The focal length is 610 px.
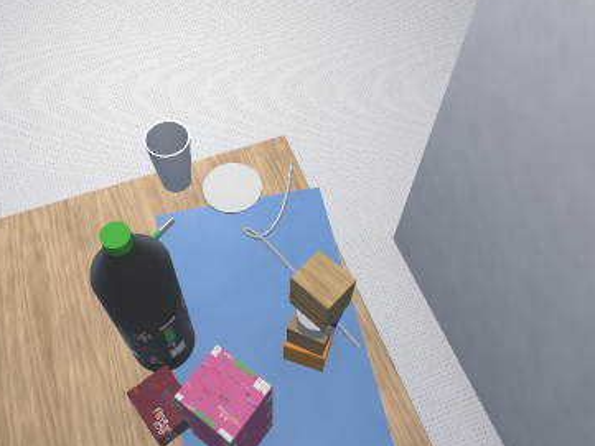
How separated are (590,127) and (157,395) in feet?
2.155

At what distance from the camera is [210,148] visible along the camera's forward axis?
1.760 meters

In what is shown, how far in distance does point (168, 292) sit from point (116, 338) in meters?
0.242

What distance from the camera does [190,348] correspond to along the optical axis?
32.47 inches

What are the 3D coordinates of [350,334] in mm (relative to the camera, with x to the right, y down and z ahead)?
(71, 155, 858)

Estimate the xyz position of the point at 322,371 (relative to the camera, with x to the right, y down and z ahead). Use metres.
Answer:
(0.031, 0.199, 0.832)

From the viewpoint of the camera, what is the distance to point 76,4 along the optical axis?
2.047 meters

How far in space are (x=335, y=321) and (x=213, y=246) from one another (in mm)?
283

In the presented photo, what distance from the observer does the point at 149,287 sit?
2.039 ft

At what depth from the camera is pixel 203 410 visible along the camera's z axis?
2.035 feet

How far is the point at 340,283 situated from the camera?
0.661m

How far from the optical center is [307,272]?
0.666m

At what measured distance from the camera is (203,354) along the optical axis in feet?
2.760

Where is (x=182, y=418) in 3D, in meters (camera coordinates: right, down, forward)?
(-0.143, 0.240, 0.752)

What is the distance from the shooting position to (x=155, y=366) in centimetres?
80.1
